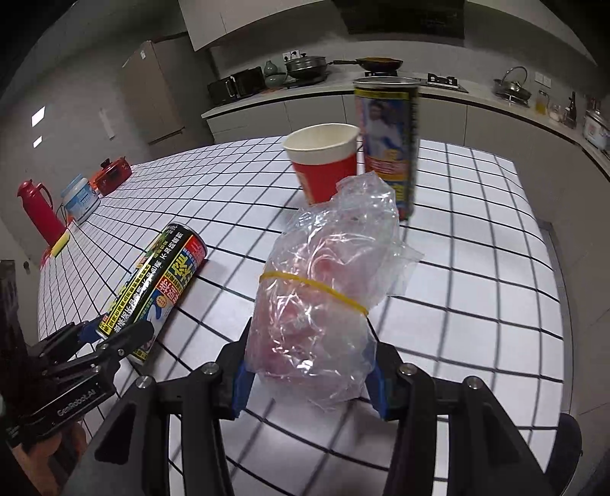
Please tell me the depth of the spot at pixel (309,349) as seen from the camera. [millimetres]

76

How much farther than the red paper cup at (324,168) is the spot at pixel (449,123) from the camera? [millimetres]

825

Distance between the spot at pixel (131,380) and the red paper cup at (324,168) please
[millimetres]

262

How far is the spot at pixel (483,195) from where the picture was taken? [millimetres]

212

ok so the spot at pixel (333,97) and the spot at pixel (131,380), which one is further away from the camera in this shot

spot at pixel (333,97)

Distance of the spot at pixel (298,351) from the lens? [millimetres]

77

